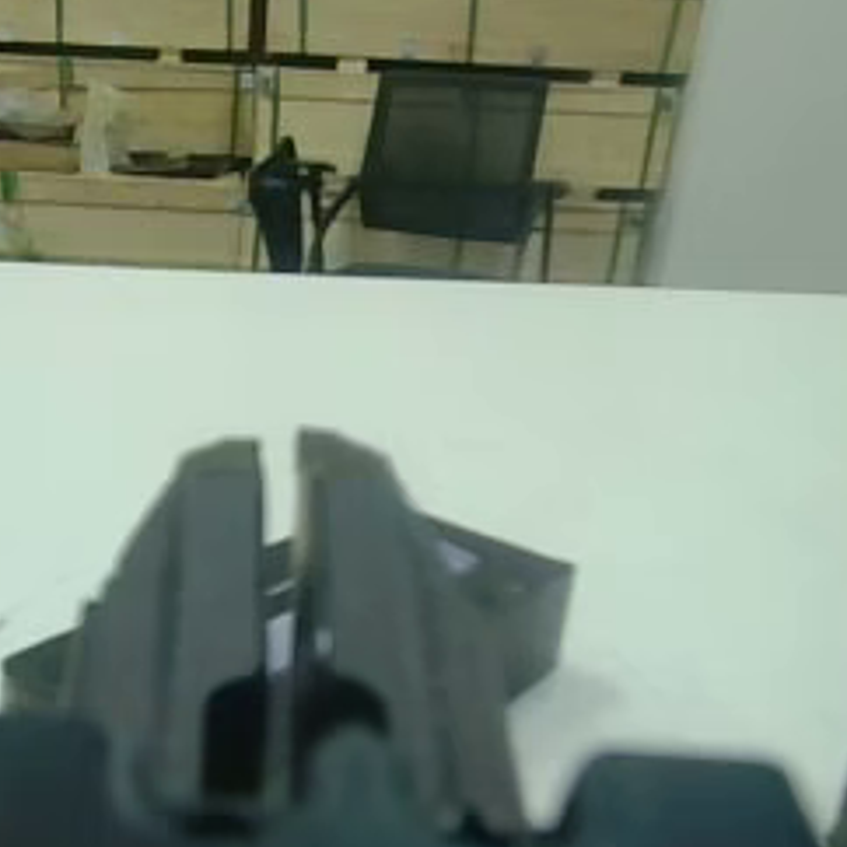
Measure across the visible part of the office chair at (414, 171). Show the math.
True span ≈ 61.9 cm
Endpoints: (257, 169), (530, 173)
Span in the image = √((530 - 257)² + (173 - 169)²) = 273 px
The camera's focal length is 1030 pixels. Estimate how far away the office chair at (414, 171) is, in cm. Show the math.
Depth = focal length × true span / span in the image = 1030 × 61.9 / 273 = 233.5 cm
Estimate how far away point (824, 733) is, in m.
0.22
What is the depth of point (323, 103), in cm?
246.7
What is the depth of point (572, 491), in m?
0.34
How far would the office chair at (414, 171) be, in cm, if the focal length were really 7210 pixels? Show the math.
Depth = focal length × true span / span in the image = 7210 × 61.9 / 273 = 1634.8 cm
